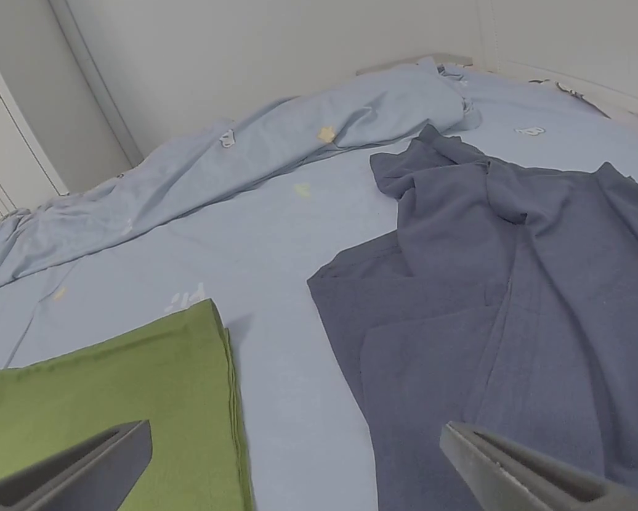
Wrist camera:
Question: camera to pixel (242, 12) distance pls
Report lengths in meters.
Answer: About 1.14 m

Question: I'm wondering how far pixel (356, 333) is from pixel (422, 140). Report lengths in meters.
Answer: About 0.35 m

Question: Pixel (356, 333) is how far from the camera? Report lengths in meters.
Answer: About 0.23 m

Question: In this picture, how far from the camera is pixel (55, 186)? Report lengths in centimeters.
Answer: About 100 cm

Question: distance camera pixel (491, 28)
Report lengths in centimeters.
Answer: About 72 cm

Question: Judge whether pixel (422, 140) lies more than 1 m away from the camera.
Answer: No

